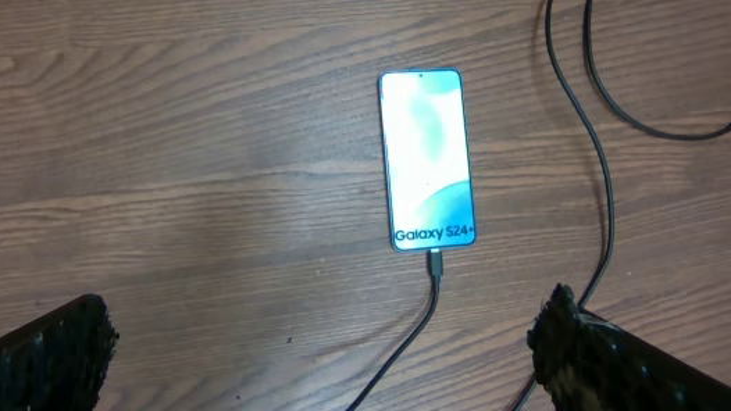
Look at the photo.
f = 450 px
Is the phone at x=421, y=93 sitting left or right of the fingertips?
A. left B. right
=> B
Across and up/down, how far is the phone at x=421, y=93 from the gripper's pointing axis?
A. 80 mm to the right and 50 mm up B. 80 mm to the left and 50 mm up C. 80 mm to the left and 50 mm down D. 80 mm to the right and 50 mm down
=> D
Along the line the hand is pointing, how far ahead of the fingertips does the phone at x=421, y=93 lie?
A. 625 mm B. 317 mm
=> B
